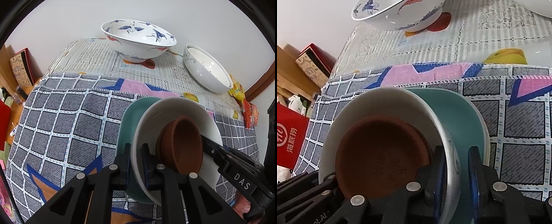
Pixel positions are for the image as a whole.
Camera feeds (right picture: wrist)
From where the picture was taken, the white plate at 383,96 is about 5 inches away.
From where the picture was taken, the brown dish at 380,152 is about 5 inches away.
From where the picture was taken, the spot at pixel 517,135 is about 5 inches away.
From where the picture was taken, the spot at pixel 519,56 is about 6 inches away.
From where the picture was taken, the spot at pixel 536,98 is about 5 inches away.
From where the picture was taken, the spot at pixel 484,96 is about 6 inches away.
